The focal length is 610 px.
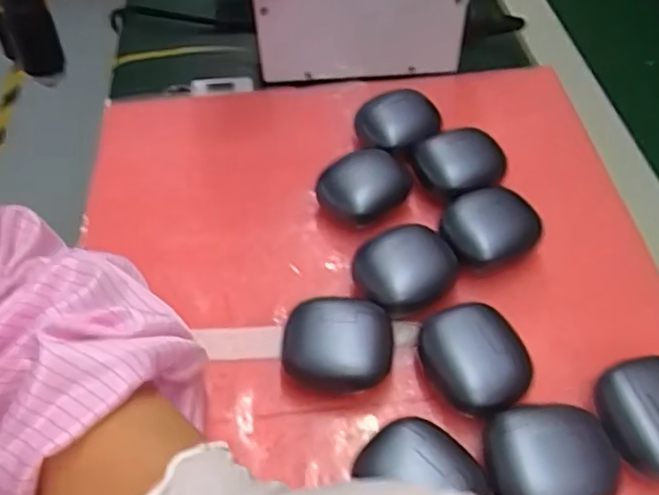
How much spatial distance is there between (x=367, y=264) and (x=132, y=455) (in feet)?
0.528

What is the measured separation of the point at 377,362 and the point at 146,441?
121mm

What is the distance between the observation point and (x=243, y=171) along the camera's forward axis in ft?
1.370

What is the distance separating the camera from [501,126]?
17.59 inches

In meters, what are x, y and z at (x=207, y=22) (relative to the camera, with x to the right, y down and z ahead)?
(-0.108, -0.199, 0.540)

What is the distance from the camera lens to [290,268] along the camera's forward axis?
368 millimetres

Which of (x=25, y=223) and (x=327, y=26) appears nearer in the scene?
(x=25, y=223)

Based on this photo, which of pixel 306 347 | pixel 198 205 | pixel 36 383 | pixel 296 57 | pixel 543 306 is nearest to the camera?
pixel 36 383

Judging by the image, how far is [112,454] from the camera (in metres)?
0.225

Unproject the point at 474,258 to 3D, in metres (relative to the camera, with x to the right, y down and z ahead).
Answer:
(0.082, 0.006, 0.345)

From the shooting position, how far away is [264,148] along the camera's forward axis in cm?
43.3

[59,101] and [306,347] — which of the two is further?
[59,101]

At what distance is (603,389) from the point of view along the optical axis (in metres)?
0.294

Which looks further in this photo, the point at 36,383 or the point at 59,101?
the point at 59,101

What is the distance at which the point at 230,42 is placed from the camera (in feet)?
1.728

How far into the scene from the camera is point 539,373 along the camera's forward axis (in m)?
0.322

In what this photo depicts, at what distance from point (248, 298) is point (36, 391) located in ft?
0.472

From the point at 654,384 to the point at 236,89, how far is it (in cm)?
35.6

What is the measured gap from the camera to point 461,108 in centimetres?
45.8

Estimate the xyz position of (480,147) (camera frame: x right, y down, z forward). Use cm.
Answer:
(9.6, -6.3, 38.7)

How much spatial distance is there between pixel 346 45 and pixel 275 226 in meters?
0.156

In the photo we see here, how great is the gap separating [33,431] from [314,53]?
0.330 m

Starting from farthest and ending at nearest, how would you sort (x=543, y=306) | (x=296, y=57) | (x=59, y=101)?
1. (x=59, y=101)
2. (x=296, y=57)
3. (x=543, y=306)
